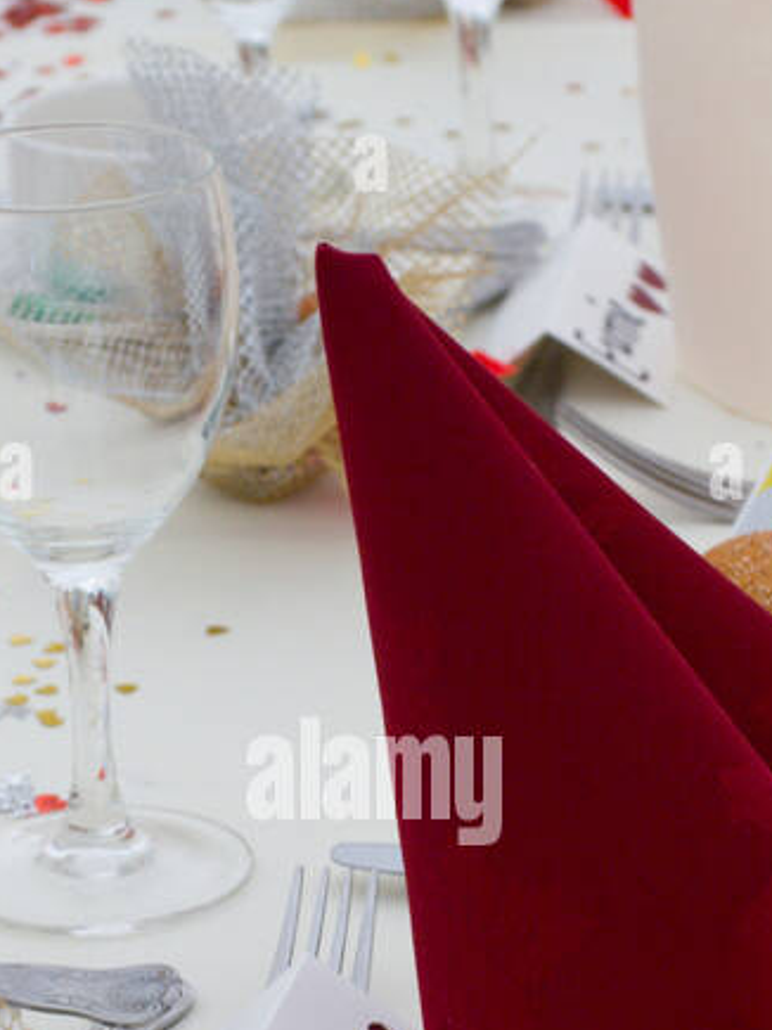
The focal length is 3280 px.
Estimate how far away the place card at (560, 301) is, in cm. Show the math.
Endpoints: (468, 345), (672, 345)
Real span ≈ 8.3 cm
Apparent span = 672 - 468 = 204 px
Depth = focal length · real span / apparent span = 3280 · 8.3 / 204 = 133.5 cm
